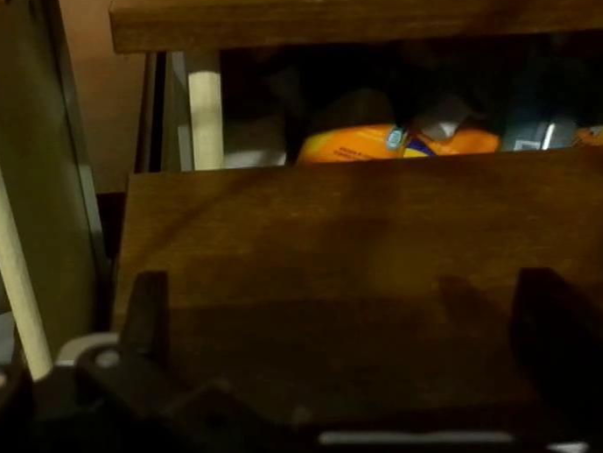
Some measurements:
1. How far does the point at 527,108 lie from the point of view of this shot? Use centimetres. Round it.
41
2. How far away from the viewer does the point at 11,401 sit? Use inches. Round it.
4
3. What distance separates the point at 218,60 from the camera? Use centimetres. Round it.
24
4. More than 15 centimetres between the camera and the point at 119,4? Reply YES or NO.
YES
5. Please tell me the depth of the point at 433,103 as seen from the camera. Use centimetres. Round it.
38
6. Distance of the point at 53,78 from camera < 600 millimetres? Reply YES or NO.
YES
